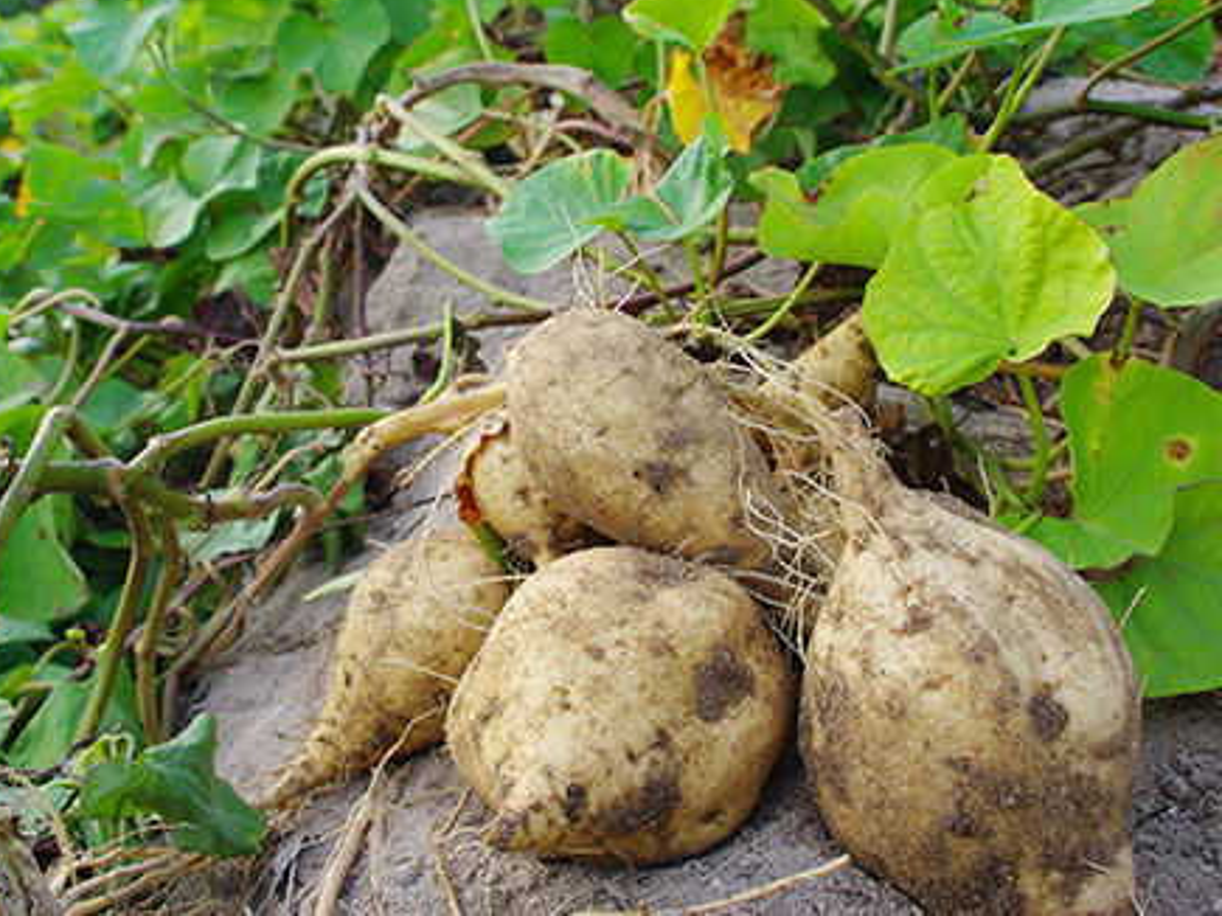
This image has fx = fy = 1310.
lens-to-yellowing leaf at x=728, y=91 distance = 73.9 cm
